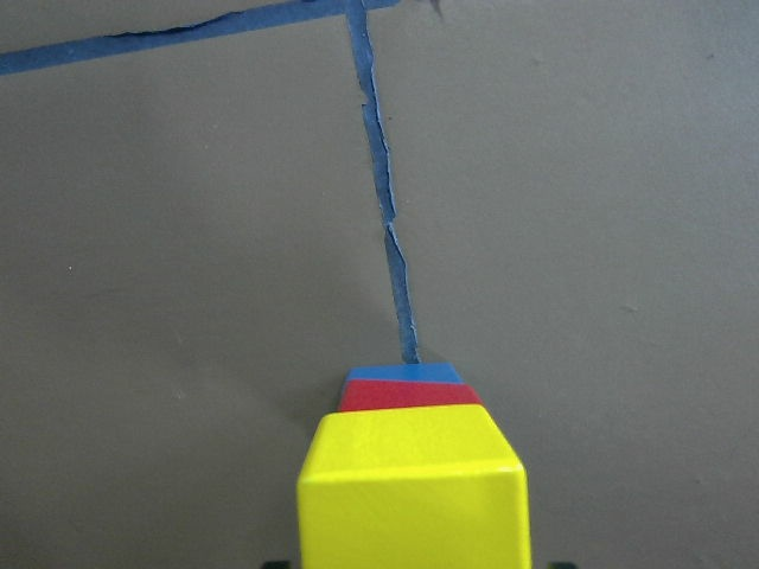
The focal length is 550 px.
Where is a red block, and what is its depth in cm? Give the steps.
Pixel: (364, 394)
Edges: (343, 395), (477, 395)
Apparent size = 477 − 343 = 134 px
Physical size ≈ 5.2 cm
Depth = focal length × physical size / apparent size = 550 × 5.2 / 134 = 21.3 cm
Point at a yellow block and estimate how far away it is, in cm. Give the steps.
Pixel: (418, 486)
Edges: (298, 487), (525, 487)
Apparent size = 525 − 298 = 227 px
Physical size ≈ 5.4 cm
Depth = focal length × physical size / apparent size = 550 × 5.4 / 227 = 13.1 cm
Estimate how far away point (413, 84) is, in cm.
26.1
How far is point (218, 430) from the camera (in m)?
0.270
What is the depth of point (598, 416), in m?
0.270
